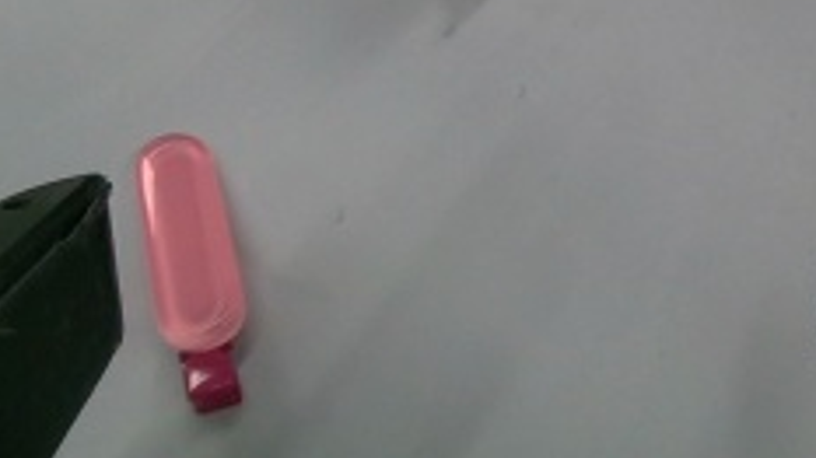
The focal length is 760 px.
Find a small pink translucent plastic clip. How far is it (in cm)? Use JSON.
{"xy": [187, 260], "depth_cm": 13.3}
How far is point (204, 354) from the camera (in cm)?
12.5
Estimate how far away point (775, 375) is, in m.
0.145
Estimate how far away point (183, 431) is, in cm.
12.7
